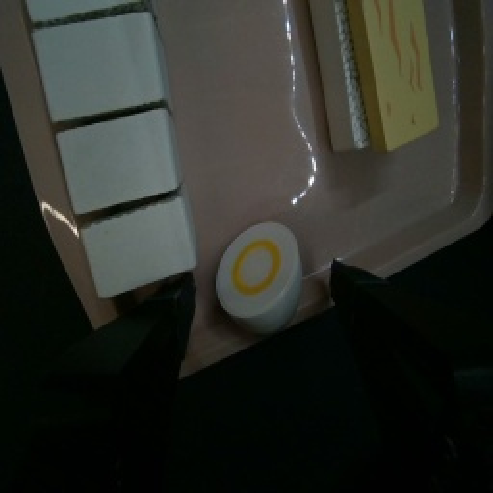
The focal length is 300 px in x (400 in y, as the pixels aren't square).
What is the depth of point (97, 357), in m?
0.080
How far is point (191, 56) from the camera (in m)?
0.126
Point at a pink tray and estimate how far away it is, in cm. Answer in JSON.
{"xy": [249, 104], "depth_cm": 13.3}
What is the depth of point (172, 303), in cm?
11.3
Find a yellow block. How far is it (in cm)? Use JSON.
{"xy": [389, 37], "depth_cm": 11.3}
